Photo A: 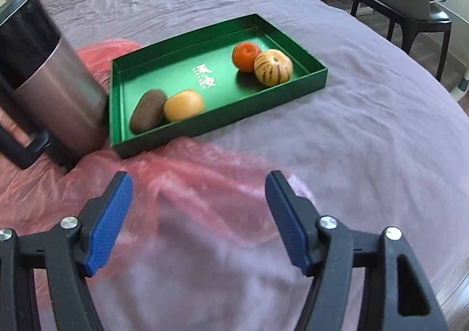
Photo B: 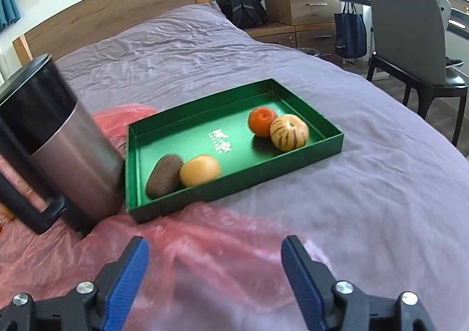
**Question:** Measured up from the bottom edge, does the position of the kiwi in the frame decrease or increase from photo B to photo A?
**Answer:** increase

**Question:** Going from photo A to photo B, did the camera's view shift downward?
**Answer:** no

